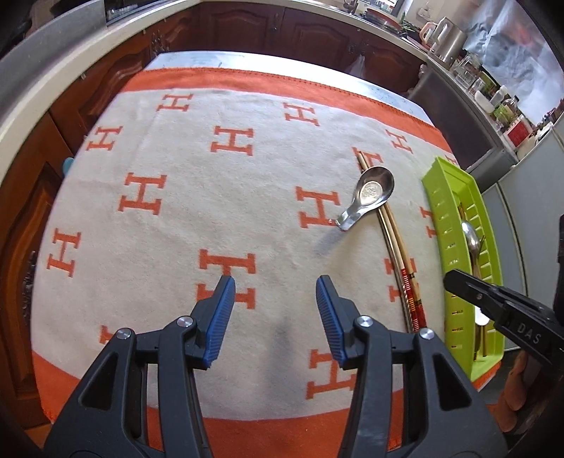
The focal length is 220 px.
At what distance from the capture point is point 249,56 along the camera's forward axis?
0.34 metres

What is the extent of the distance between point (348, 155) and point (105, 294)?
297 millimetres

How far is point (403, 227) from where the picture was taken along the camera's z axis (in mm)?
221

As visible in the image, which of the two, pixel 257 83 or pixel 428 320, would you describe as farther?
pixel 257 83

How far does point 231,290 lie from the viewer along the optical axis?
11.3 cm

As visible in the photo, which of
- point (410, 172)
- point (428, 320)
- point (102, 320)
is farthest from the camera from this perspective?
point (410, 172)

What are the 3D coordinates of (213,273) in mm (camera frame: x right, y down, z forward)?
(-49, 41, 162)

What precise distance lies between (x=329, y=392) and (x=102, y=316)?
0.649 feet

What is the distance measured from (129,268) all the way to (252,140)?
18.0 cm

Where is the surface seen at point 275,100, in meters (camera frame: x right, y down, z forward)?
(-0.001, -0.171, 0.274)

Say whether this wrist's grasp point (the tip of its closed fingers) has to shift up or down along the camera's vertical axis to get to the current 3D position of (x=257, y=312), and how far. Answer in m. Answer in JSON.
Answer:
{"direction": "down", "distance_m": 0.035}

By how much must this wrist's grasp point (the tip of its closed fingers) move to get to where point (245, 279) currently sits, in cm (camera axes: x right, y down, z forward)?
(-2.4, 1.1, 3.4)

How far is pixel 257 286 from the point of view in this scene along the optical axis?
16.4 cm

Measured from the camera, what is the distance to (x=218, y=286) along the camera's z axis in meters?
0.11

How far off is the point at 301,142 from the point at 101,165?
9.34 inches

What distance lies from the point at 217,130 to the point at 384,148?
9.15 inches

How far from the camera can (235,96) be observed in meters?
0.26

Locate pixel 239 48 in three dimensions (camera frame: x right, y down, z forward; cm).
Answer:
(-16.1, -76.6, 72.9)

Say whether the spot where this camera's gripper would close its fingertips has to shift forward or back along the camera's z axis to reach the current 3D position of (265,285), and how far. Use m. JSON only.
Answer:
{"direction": "forward", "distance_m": 0.036}

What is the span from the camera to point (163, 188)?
0.602ft

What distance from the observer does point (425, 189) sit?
261 mm

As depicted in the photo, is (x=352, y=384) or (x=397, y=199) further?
(x=397, y=199)

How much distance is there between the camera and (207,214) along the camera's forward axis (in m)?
0.18

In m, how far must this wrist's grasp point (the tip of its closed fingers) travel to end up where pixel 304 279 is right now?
0.05

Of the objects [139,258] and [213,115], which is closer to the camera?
[139,258]

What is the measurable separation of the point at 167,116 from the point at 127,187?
0.360 ft

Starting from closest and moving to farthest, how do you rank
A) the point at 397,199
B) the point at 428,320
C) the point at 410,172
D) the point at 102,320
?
the point at 102,320
the point at 428,320
the point at 397,199
the point at 410,172
